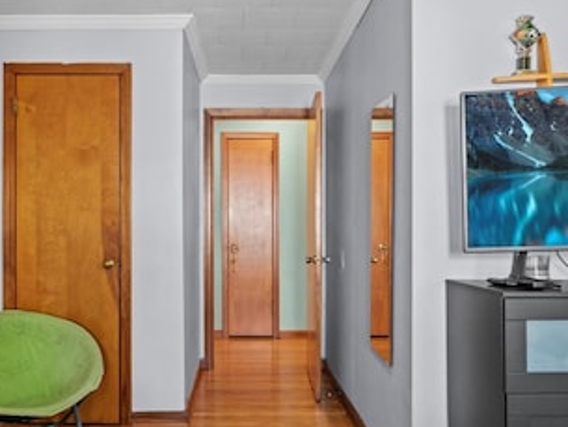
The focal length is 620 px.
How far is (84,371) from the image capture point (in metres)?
3.26

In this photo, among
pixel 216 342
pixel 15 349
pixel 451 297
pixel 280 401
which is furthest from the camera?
pixel 216 342

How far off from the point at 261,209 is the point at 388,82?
3.85m

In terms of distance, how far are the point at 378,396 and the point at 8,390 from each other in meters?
1.91

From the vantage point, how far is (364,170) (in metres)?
3.51

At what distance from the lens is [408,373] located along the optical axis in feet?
8.51

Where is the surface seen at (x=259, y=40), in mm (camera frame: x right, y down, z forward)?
(-176, -1178, 4268)

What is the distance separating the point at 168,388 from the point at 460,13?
2.65m

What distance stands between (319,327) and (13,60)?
8.64 feet

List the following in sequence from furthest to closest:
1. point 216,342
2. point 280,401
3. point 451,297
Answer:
1. point 216,342
2. point 280,401
3. point 451,297

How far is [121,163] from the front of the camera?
3.77 m

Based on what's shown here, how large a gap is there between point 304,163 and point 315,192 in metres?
2.38

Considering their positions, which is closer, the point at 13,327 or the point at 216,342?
the point at 13,327

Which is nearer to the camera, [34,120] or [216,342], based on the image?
[34,120]

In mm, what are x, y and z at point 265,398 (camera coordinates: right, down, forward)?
(-142, 1325, 4389)

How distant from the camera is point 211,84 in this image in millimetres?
5227

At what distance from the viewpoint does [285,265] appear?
6744mm

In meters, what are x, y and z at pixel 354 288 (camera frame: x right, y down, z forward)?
(0.43, 0.47, 3.87)

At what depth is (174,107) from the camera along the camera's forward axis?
3.84 metres

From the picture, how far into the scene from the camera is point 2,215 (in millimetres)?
3675

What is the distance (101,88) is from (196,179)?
47.3 inches

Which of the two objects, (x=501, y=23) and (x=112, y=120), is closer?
(x=501, y=23)

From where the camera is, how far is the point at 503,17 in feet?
8.47
